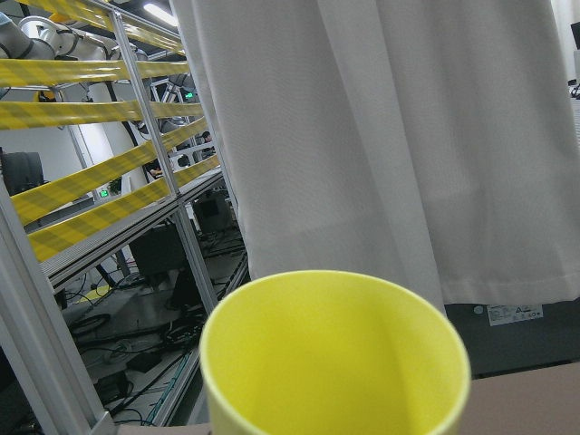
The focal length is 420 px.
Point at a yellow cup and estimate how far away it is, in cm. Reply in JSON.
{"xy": [319, 352], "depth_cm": 15.8}
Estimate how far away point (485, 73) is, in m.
0.77
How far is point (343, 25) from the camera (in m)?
0.72
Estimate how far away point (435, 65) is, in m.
0.81
